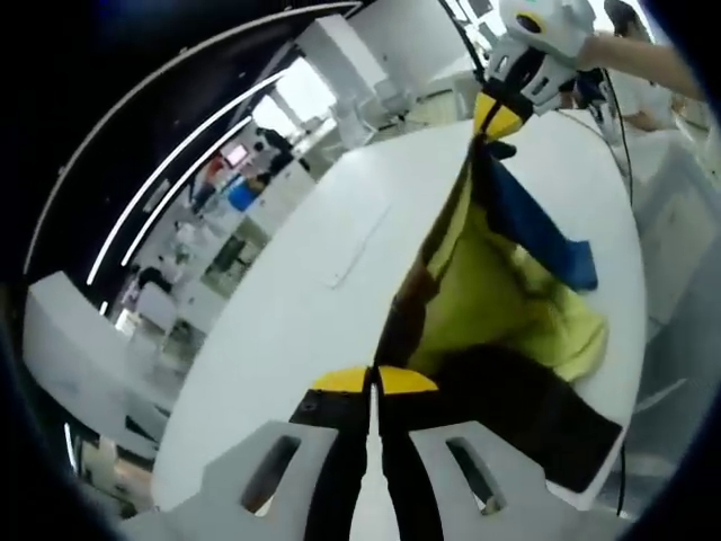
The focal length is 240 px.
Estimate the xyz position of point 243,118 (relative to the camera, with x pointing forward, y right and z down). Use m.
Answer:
(5.162, -3.615, -4.153)

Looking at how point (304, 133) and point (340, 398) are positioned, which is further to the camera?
point (304, 133)

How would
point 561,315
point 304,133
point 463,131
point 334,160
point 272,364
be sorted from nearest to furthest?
point 561,315 → point 272,364 → point 463,131 → point 334,160 → point 304,133

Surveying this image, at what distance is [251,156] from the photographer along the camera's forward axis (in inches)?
170.93

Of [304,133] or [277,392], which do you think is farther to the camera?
[304,133]

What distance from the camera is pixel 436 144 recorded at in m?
0.708

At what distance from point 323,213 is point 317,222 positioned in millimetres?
43

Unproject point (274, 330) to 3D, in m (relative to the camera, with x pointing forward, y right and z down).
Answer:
(0.563, -0.248, 0.169)

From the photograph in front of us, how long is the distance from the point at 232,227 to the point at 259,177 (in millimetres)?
595

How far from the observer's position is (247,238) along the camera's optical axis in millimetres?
2787

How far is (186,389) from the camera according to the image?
2.223ft

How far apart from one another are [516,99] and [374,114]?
3.830 meters

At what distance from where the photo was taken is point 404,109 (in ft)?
10.056

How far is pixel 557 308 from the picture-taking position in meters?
0.224

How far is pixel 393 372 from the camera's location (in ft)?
0.339

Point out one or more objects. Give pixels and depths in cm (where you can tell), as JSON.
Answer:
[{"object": "garment", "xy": [497, 293]}, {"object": "bench", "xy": [304, 327], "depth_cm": 50.5}]

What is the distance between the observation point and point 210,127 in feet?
14.096

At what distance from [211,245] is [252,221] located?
0.481 metres
